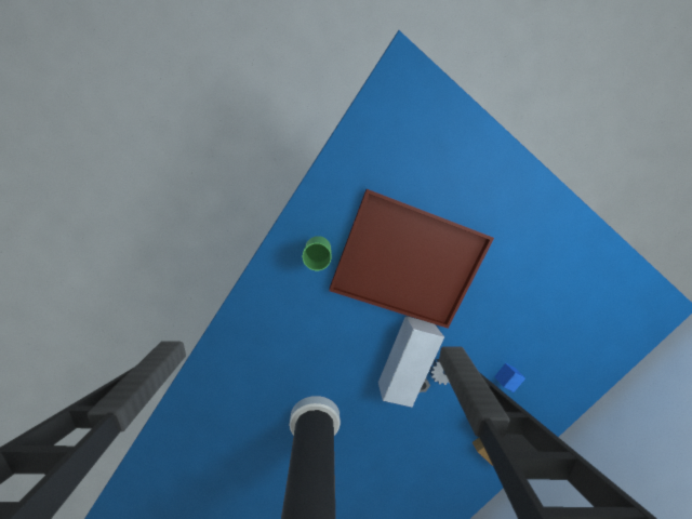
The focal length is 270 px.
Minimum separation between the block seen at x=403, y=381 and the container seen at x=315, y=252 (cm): 17
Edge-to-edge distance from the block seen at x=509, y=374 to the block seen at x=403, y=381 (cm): 15
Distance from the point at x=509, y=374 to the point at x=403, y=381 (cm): 20
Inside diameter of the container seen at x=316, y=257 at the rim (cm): 4
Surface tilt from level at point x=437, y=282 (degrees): 0
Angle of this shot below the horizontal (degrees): 74
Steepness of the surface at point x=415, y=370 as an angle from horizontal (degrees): 0
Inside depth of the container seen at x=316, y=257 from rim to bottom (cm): 4
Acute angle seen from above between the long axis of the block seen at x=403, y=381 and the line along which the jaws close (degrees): 74
